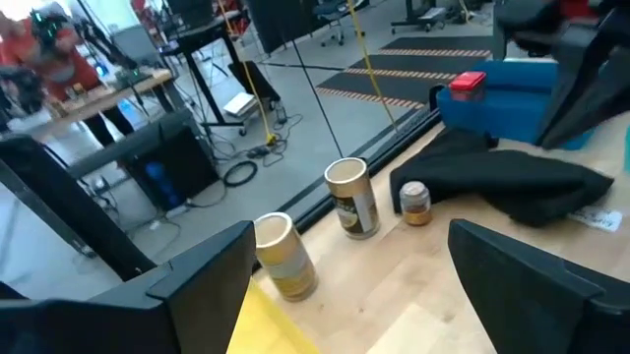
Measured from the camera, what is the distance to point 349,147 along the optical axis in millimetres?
2384

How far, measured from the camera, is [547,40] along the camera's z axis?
263 millimetres

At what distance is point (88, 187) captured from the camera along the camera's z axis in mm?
2495

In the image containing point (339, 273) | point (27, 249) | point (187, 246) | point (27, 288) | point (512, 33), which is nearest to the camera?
point (512, 33)

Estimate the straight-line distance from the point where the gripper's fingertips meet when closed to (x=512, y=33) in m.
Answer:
0.282

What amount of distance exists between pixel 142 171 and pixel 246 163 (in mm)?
775

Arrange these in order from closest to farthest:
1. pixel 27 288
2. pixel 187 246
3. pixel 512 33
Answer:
pixel 512 33 < pixel 187 246 < pixel 27 288

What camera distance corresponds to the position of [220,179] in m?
2.584

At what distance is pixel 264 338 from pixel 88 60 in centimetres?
255.9

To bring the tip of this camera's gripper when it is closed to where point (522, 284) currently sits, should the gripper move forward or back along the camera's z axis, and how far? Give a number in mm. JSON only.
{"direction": "back", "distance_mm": 37}

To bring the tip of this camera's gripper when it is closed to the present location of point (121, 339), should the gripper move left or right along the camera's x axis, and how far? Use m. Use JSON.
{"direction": "left", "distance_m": 0.040}

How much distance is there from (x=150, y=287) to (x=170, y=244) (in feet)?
7.411

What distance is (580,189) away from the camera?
383mm

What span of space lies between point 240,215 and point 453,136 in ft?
5.706

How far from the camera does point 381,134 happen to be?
2.410 m

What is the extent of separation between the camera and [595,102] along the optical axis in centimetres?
22.7

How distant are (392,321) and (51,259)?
2.962 meters

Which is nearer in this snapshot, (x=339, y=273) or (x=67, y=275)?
(x=339, y=273)

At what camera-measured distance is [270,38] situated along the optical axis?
210.13 inches

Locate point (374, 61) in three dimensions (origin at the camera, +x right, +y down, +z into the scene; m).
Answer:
(0.669, -1.396, 3.742)

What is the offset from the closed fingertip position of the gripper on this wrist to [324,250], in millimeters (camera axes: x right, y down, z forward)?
(0, 87, 375)

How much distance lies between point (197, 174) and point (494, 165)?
2.329 meters

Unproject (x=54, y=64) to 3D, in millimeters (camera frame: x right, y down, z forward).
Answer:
(-1672, -737, 2008)

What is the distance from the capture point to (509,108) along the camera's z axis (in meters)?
0.530

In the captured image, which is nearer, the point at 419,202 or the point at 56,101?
the point at 419,202

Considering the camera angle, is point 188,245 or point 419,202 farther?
point 188,245

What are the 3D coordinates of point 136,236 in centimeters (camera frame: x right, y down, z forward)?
(-130.4, 40.6, 228.2)
